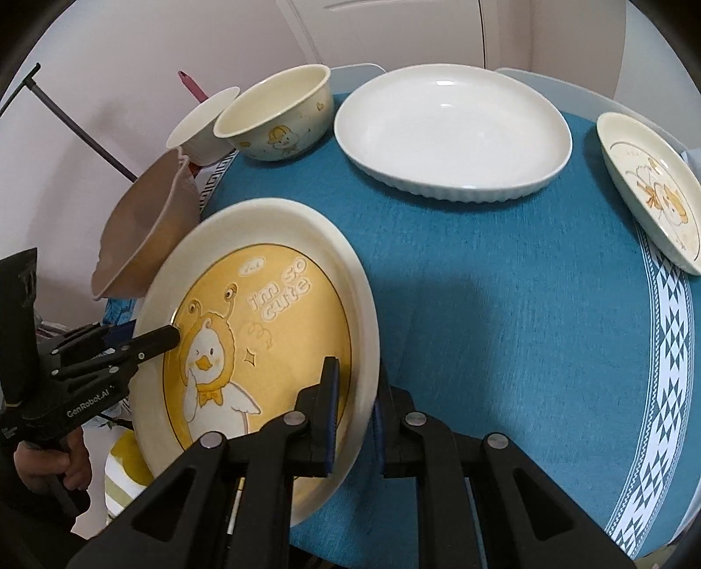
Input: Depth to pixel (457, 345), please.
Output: Pixel (457, 345) sits about 12.6 centimeters away.
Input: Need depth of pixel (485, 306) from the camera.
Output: Pixel (485, 306) sits about 12.6 centimeters away.
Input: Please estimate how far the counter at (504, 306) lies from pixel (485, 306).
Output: 1.1 centimeters or so.
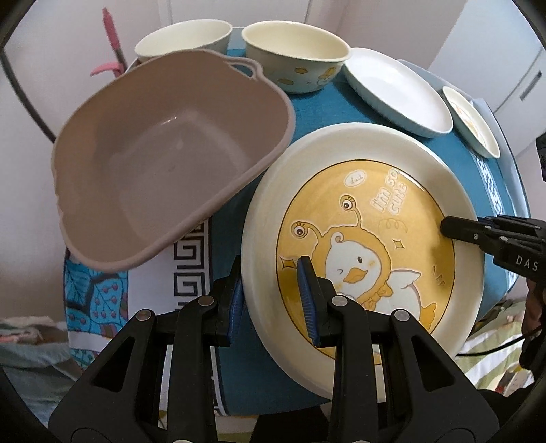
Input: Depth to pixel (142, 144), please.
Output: Pixel (142, 144) sits about 15.4 centimeters away.
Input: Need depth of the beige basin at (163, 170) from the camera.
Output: The beige basin at (163, 170) sits about 14.8 centimeters away.
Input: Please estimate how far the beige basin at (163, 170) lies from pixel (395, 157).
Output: 19.0 centimeters or so.
